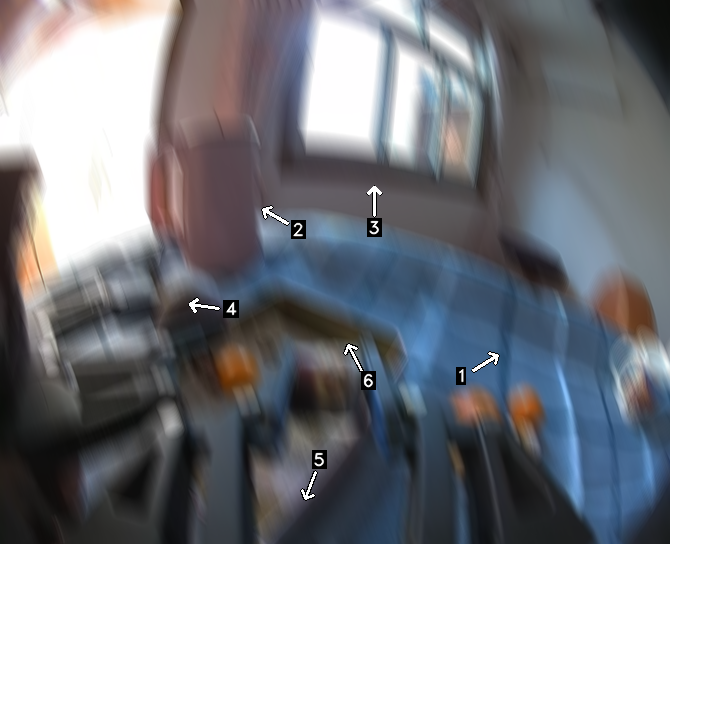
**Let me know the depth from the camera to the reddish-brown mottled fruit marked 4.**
5.3 inches

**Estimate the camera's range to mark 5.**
3.9 inches

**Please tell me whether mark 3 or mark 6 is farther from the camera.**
Mark 3

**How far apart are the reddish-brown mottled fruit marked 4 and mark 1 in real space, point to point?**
12.8 inches

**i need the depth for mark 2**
44.3 inches

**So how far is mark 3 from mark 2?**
25.3 inches

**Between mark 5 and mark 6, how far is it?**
6.6 inches

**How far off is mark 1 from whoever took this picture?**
10.2 inches

